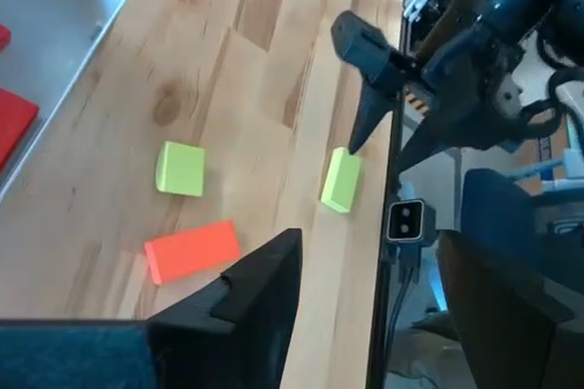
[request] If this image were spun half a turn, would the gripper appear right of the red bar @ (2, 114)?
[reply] no
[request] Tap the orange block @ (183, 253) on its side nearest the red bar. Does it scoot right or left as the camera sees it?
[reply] right
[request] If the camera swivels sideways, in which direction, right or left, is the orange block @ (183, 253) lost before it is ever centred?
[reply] right
